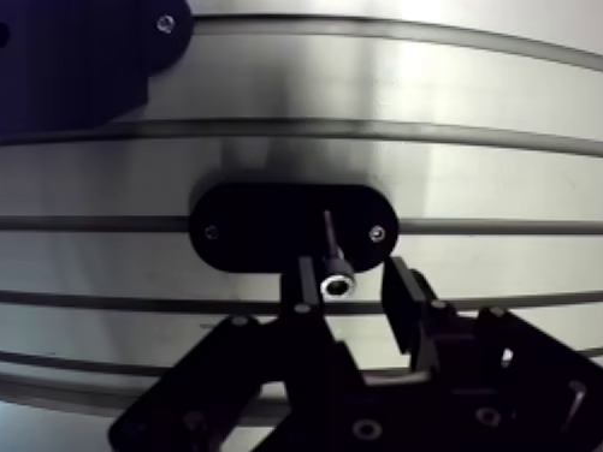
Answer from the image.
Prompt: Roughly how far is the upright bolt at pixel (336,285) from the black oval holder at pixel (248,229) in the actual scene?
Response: About 5.6 cm apart.

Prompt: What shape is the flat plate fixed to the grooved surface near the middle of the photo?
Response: It is a long oval with rounded ends.

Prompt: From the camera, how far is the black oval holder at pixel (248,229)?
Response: Somewhere near 22.3 cm.

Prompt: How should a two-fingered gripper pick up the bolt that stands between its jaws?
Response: Grip its head, lift straight up

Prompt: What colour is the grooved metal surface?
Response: Silvery grey

